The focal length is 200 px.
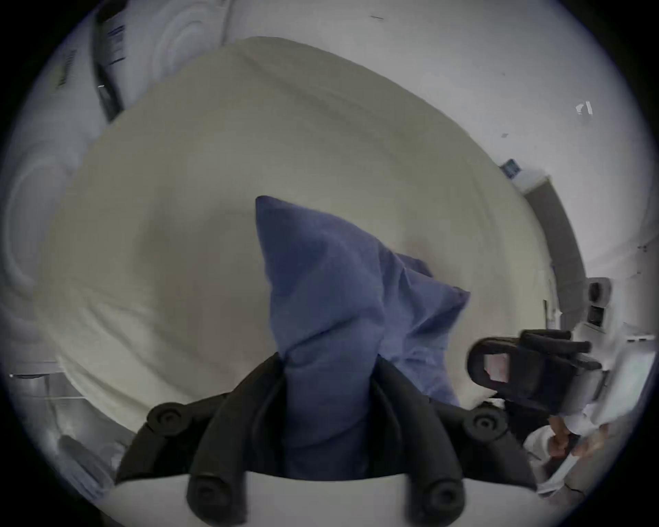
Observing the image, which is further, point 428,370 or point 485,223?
point 485,223

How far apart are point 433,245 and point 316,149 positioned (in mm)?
210

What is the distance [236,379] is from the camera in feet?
0.424

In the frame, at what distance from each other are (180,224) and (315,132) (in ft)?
0.709

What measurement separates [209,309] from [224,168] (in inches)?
5.83

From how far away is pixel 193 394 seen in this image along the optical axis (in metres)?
0.110

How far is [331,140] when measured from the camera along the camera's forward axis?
0.803 ft

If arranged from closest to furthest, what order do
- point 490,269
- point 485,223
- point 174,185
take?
point 174,185 < point 490,269 < point 485,223

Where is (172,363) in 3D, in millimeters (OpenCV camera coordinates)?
(-129, 82, 112)

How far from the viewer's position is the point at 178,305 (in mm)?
129

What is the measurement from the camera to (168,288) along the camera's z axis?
12.8 centimetres

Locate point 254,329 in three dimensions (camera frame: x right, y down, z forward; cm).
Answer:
(-6.2, 5.4, 14.8)

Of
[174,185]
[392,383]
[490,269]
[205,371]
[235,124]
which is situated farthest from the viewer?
[490,269]

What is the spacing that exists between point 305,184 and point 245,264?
0.362ft

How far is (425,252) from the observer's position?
0.243 meters

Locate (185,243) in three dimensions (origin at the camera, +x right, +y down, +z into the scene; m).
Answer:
(-0.130, -0.019, 0.144)

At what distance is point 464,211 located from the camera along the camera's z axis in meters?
0.332

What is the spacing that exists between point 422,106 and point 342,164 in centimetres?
66.6

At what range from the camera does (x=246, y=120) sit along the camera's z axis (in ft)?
0.674

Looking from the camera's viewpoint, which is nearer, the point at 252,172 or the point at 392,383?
the point at 392,383

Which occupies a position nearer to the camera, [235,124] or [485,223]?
[235,124]

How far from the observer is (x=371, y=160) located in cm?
26.1
